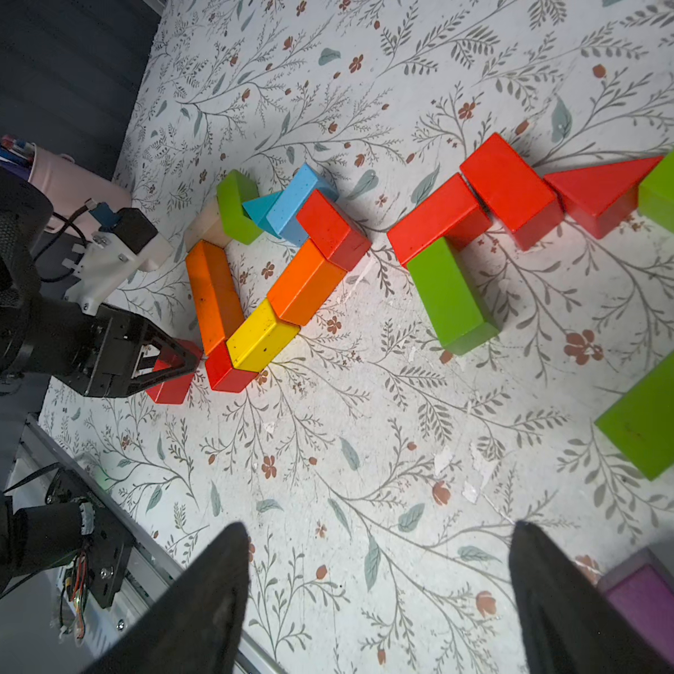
Relative to the gripper's fingertips, the small red block at pixel <597, 190> is positioned 11cm right, 6cm up and 14cm forward.
The side offset from the fingertips to the orange block at pixel <309, 279> works out to 6cm left.
Along where the gripper points, the separation between its tips and the orange block at pixel <309, 279> is 21cm.
